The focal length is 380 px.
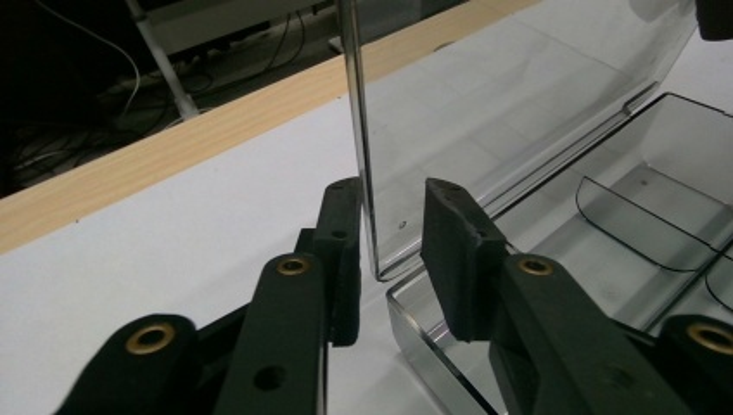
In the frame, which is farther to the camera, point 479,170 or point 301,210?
point 301,210

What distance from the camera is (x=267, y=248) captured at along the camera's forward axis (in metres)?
0.205

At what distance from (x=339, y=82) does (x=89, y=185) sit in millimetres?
225

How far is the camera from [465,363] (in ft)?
0.504

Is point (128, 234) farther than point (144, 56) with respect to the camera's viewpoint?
No

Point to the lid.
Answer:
(519,85)

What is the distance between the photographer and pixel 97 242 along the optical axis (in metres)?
0.220

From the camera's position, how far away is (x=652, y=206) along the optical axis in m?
0.196

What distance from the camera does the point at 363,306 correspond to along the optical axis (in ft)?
0.577

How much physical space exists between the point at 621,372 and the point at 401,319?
3.24 inches

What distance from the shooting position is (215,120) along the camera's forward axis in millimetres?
332

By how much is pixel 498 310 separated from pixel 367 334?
97mm

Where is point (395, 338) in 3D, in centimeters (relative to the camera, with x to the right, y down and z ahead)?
(1.2, 5.4, 15.6)

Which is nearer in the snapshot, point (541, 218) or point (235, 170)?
point (541, 218)

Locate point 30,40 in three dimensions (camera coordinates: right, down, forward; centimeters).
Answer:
(-91.8, -45.6, 101.9)

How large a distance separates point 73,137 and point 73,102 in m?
0.320

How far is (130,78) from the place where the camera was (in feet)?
5.252

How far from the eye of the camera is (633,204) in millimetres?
198
